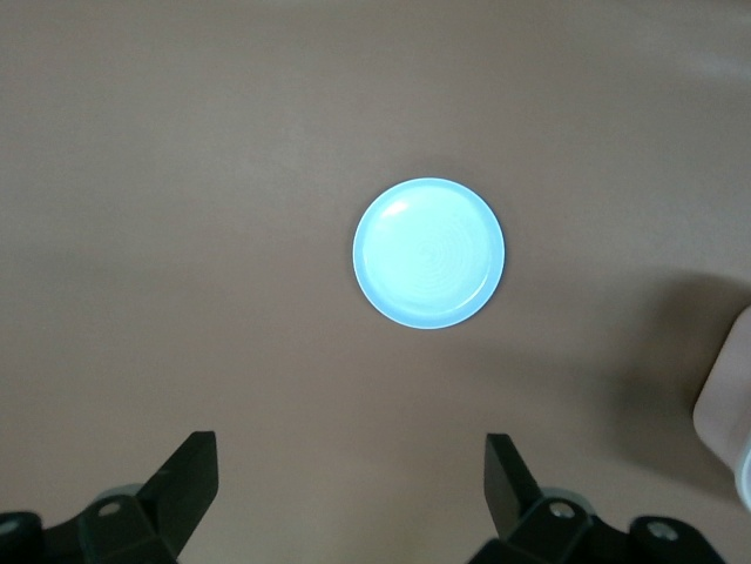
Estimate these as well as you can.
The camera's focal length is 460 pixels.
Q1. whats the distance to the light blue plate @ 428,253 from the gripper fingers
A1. 0.428 metres

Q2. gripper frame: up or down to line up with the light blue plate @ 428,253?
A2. up

